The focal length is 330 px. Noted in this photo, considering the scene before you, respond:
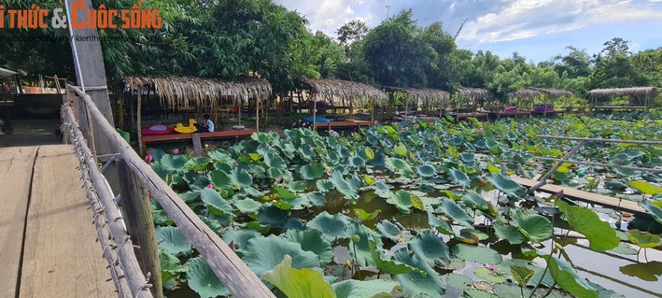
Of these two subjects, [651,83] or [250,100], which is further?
[651,83]

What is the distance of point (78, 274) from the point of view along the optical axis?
4.50 feet

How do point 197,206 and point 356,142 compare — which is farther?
point 356,142

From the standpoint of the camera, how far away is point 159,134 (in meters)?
8.58

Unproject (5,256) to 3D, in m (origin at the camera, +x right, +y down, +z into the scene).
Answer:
(-1.49, 0.49, 1.49)

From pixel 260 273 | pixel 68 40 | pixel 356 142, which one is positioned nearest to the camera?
pixel 260 273

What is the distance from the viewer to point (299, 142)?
839 cm

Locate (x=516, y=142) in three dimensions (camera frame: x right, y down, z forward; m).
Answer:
(6.24, -0.22, 11.30)

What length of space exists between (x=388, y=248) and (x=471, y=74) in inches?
784

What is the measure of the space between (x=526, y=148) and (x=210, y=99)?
8974 millimetres

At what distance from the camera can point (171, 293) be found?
2.90 m

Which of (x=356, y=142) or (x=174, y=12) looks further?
(x=356, y=142)

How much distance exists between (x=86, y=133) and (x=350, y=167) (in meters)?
4.56

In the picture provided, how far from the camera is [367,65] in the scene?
1713cm

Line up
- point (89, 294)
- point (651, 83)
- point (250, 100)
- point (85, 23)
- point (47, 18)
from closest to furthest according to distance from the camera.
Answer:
1. point (89, 294)
2. point (85, 23)
3. point (47, 18)
4. point (250, 100)
5. point (651, 83)

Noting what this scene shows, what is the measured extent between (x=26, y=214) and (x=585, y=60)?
48.8 meters

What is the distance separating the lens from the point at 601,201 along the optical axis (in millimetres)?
4975

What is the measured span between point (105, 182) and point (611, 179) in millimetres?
9036

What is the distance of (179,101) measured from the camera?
9440 mm

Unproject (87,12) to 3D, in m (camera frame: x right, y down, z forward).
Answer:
(-2.49, -1.39, 3.39)

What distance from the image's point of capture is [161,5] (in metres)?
7.27

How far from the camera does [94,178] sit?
1.61 m

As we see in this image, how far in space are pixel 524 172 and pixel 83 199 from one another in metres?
7.16
